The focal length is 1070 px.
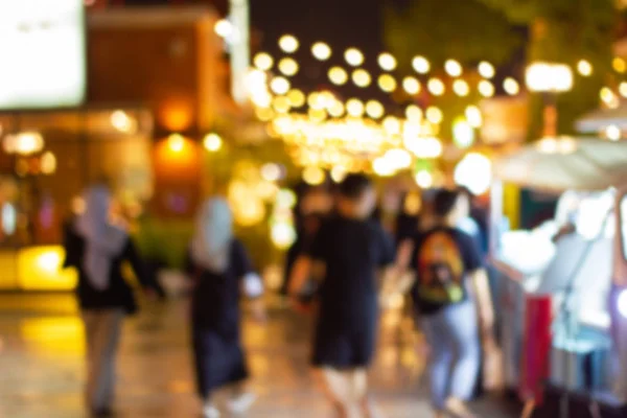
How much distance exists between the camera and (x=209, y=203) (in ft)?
26.8

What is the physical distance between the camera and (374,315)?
6.77 meters

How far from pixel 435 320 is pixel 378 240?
4.17ft

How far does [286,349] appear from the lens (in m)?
11.8

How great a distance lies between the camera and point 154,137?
21422 millimetres

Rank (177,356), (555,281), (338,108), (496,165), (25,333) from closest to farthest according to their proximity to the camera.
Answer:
(555,281)
(496,165)
(177,356)
(25,333)
(338,108)

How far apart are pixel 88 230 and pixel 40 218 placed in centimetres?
1243

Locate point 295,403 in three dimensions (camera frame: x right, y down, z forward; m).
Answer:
(-0.15, 1.61, 8.83)

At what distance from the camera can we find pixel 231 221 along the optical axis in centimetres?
834

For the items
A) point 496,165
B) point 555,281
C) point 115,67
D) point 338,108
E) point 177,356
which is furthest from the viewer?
point 115,67

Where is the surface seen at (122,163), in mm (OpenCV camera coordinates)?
(-3803, -906, 21359)

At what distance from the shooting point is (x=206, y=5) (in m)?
21.8

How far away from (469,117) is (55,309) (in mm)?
7402

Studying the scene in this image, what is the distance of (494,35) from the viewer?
69.7 ft

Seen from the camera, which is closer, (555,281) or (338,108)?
(555,281)

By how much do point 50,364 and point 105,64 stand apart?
37.5ft

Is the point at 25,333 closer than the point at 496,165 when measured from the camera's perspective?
No

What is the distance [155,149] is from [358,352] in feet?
50.7

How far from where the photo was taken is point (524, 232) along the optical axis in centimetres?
914

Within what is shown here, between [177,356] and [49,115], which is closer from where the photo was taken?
[177,356]

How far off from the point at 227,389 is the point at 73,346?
387cm

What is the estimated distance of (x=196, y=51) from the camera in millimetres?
21453

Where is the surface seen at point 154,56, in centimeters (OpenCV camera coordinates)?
(-320, -305, 2150)
